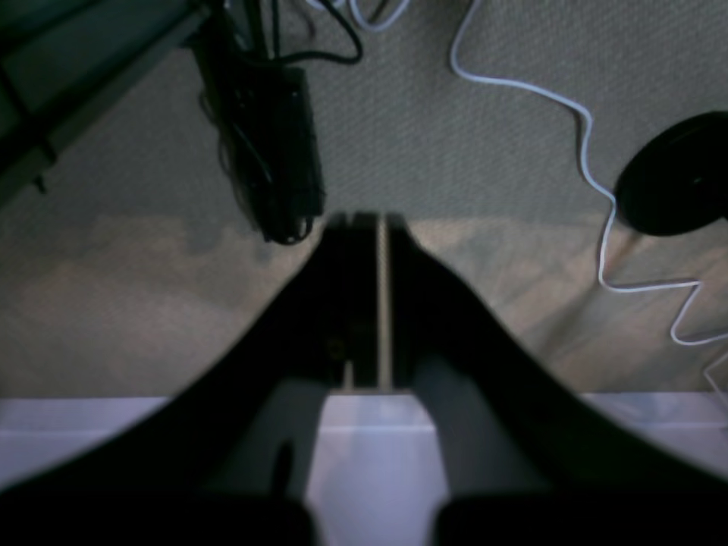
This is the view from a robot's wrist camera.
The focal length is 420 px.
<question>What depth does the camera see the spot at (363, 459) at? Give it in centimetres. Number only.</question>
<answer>93.6</answer>
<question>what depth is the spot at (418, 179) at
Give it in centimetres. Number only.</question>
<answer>59.0</answer>
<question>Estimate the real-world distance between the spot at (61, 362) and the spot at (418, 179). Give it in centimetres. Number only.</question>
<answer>79.9</answer>
